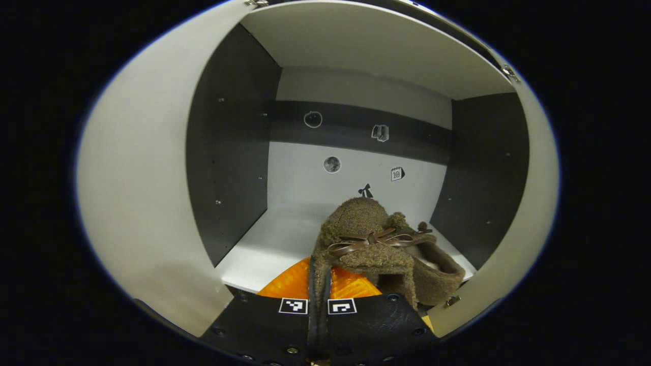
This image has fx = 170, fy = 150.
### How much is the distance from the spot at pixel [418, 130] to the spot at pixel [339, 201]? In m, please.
0.280 m

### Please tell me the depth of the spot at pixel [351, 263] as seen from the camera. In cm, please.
10.3 cm

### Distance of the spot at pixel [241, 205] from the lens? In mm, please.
272 mm

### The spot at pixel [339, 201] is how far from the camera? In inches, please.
15.7 in

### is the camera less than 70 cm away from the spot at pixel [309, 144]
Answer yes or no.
Yes

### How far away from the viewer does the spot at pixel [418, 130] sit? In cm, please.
32.3 cm

